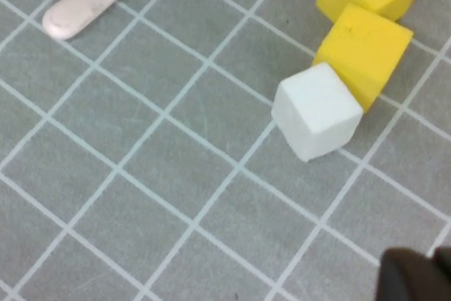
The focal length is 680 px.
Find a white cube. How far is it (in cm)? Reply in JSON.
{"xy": [317, 111], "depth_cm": 33.2}
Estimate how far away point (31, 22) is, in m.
0.391
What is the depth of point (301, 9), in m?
0.395
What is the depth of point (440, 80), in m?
0.387
